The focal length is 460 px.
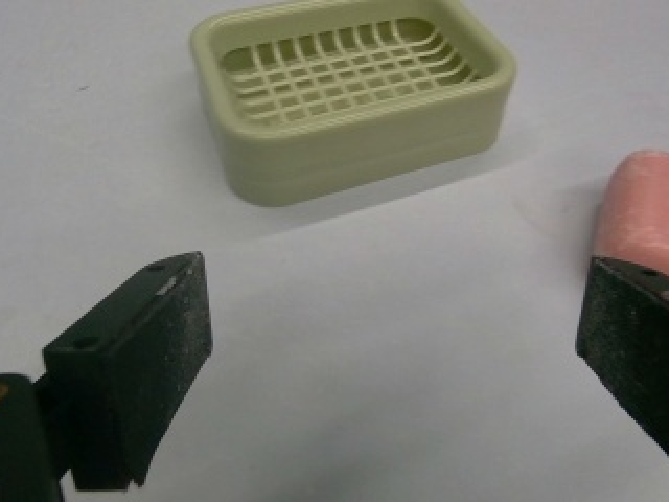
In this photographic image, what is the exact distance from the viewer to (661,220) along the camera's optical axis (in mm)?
139

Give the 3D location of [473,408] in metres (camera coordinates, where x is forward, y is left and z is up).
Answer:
(0.135, -0.042, -0.047)

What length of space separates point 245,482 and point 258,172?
10.0cm

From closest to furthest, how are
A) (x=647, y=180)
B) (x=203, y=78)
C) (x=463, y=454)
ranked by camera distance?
(x=463, y=454), (x=647, y=180), (x=203, y=78)

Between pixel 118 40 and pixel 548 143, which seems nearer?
pixel 548 143

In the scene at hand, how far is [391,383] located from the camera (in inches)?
5.47

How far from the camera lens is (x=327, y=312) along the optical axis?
6.00 inches

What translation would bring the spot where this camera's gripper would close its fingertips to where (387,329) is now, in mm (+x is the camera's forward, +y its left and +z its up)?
(36, -4, -18)

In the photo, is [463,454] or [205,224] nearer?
[463,454]

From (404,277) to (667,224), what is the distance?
8.5 cm

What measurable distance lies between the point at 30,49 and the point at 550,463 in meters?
0.291

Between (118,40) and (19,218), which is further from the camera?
(118,40)

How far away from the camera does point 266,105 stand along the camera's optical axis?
18.8 cm

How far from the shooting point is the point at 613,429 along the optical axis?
0.430 feet

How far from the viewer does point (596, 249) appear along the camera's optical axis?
152 millimetres

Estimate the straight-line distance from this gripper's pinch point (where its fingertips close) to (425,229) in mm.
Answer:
65

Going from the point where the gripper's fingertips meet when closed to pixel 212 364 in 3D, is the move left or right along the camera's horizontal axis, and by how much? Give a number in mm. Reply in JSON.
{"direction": "left", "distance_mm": 52}

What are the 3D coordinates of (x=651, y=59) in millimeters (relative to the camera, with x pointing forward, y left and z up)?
(238, -172, 104)

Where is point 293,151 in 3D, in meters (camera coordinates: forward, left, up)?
(0.160, 0.014, 0.035)

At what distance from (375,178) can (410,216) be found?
2.2 centimetres

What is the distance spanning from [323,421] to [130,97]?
0.565ft

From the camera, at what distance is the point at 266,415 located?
0.134 m

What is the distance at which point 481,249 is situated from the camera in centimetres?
16.7

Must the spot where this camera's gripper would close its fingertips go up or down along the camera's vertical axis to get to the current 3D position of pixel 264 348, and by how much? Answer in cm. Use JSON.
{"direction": "down", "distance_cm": 2.3}

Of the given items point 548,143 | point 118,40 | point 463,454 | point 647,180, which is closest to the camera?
point 463,454

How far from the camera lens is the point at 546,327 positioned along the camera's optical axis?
150 millimetres

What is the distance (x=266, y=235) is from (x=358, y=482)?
0.089 meters
